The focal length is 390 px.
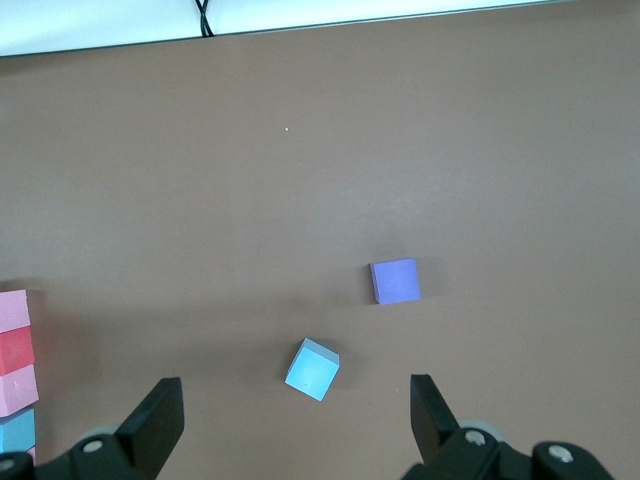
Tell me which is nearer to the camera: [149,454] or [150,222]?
[149,454]

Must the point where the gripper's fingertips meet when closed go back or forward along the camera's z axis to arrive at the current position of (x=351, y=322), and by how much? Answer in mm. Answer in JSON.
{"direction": "forward", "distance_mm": 453}

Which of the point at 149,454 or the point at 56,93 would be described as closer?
the point at 149,454

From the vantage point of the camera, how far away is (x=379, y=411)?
615 millimetres

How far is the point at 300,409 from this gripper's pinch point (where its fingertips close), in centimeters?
50.0

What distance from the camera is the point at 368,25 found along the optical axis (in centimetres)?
62.0

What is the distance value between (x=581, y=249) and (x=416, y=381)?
0.601 metres

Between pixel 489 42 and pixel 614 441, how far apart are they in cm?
66.5

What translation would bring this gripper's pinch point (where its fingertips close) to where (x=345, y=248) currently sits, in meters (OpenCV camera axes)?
(0.047, -0.049, 0.455)

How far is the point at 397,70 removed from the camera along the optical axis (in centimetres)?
61.9

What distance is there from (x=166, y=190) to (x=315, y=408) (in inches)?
16.72

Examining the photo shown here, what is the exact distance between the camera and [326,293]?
618 mm

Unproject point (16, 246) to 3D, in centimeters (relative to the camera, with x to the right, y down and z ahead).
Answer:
(-50.1, 0.8, 62.7)

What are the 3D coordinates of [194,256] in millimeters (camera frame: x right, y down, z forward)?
(-206, 24, 622)

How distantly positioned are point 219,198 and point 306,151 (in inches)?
6.25

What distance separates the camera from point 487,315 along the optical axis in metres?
0.613

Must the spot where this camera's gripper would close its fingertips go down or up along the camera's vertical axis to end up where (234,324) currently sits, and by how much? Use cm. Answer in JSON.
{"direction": "down", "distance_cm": 7.3}

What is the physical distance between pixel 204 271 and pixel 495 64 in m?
0.573

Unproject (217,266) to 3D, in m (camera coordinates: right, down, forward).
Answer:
(-0.168, 0.040, 0.621)

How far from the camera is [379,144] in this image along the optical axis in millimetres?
619

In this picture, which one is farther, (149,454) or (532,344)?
(532,344)

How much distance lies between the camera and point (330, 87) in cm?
62.1

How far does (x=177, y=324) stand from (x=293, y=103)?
0.402 metres

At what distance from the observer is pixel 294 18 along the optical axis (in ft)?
2.005

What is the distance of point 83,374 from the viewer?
2.046ft
